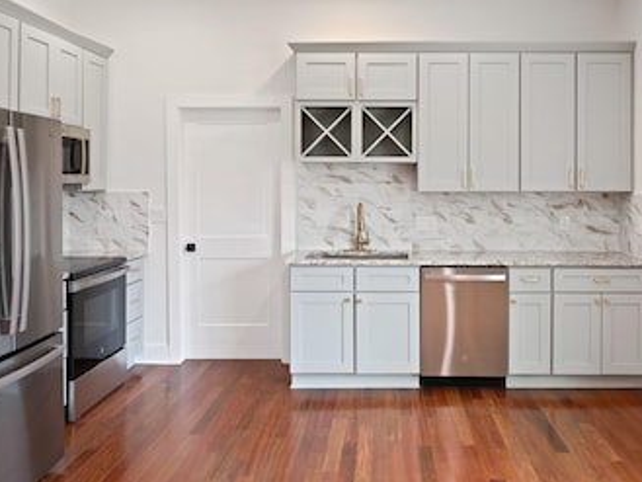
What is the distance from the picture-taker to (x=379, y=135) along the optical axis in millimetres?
4509

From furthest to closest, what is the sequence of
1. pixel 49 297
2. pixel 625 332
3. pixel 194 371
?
1. pixel 194 371
2. pixel 625 332
3. pixel 49 297

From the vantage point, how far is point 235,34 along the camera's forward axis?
4778mm

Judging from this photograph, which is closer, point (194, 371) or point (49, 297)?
point (49, 297)

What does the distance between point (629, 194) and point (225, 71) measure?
3177mm

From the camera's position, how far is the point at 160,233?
4971 mm

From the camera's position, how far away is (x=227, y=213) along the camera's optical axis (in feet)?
16.4

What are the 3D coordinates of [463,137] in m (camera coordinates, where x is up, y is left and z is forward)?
(0.75, -1.04, 4.41)

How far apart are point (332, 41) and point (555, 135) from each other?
175 cm

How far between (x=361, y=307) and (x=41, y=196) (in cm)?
212

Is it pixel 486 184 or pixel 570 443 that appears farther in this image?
pixel 486 184

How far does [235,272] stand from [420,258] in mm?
1493

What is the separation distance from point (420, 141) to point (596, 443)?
2249 millimetres

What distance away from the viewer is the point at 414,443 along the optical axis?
11.2 ft

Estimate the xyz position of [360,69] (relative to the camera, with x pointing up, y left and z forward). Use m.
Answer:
(1.24, -0.29, 4.42)

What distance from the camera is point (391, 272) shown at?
4257 millimetres

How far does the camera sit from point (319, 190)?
4860 mm

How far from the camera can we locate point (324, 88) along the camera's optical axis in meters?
4.46

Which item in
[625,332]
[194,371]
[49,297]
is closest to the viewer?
[49,297]

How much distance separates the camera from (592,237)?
15.2 ft

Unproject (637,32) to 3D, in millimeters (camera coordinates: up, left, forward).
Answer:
(1474, -2235, 4110)

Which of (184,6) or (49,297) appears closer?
(49,297)

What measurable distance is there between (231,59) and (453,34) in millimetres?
1713
